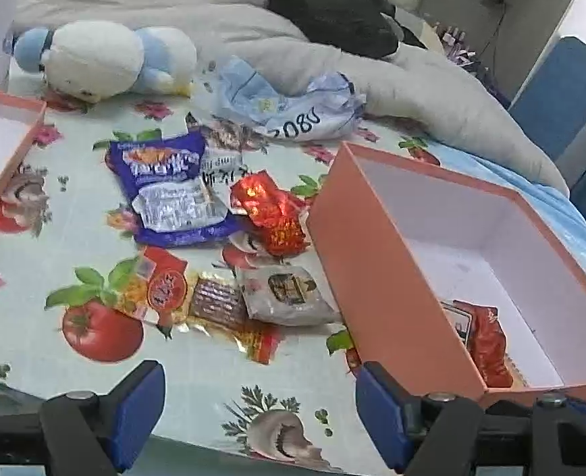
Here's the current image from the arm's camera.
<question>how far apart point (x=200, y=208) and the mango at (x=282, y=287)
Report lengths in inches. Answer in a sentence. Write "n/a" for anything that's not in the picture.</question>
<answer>n/a</answer>
<question>Please report the distance between the lens and point (x=518, y=137). Report lengths in inches. Tell me briefly.</question>
<answer>Around 42.5 inches.</answer>
<question>Looking at this photo, what's the depth of the blue snack packet (inches)? Tell me briefly. Write "n/a" for anything that's not in the picture.</question>
<answer>20.2 inches, roughly.</answer>
